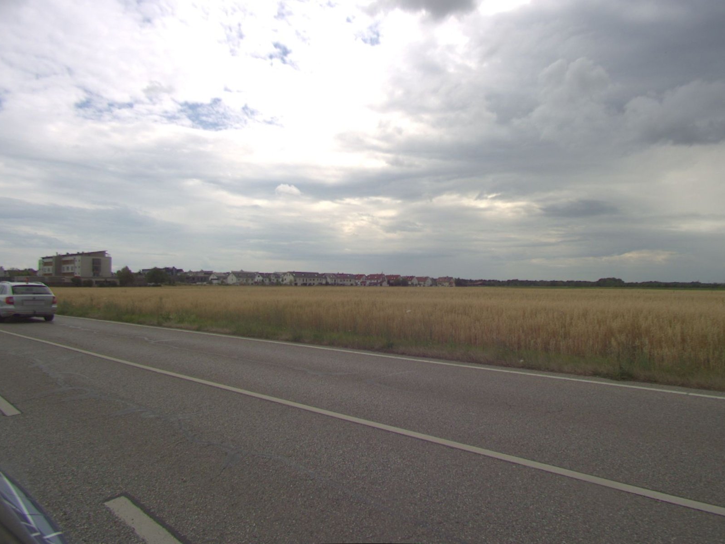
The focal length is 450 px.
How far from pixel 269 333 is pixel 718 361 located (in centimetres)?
990

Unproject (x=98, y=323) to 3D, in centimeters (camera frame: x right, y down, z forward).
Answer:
(-1065, 200, 1857)

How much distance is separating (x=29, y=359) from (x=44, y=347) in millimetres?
1776

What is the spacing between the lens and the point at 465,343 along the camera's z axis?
9.67 meters

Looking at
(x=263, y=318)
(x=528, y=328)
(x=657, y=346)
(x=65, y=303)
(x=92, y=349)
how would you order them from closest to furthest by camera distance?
(x=657, y=346), (x=528, y=328), (x=92, y=349), (x=263, y=318), (x=65, y=303)

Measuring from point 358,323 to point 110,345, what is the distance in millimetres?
5999

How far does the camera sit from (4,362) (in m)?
8.44

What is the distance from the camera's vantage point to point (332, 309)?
1405 cm

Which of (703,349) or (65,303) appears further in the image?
(65,303)

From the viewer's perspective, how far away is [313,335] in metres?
11.8

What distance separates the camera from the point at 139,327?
16.3m

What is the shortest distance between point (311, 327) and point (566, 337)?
251 inches

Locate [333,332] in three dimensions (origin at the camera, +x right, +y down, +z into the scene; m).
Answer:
(-0.80, 1.60, 12.52)

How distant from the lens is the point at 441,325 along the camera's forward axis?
10768 millimetres

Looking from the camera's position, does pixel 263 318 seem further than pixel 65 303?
No

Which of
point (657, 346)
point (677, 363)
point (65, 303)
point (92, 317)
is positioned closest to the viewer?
point (677, 363)

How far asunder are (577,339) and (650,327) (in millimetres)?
1293

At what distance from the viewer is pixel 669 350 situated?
7.36 metres

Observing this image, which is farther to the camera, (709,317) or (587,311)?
(587,311)

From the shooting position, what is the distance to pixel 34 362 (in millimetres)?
8417

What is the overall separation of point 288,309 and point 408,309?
4268 mm

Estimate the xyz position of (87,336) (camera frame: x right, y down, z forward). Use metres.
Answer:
(-7.94, 1.80, 13.30)

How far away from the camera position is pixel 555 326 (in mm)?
9337
